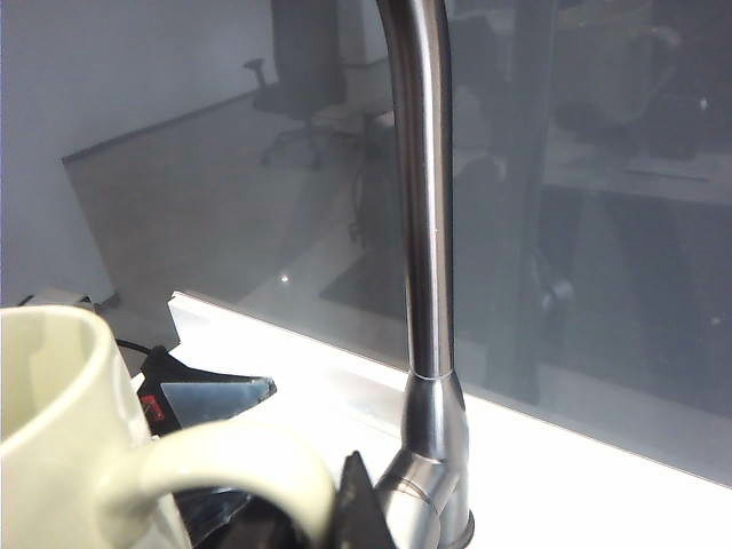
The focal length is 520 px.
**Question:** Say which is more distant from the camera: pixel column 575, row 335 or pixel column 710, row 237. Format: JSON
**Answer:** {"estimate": "pixel column 575, row 335"}

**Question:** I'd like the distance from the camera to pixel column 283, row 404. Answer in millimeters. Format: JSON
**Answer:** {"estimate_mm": 473}

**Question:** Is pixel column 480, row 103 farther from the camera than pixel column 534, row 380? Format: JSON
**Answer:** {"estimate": false}

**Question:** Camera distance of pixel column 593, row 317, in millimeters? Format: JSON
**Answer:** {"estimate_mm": 300}

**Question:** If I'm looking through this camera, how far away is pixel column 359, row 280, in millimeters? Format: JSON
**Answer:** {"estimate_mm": 390}

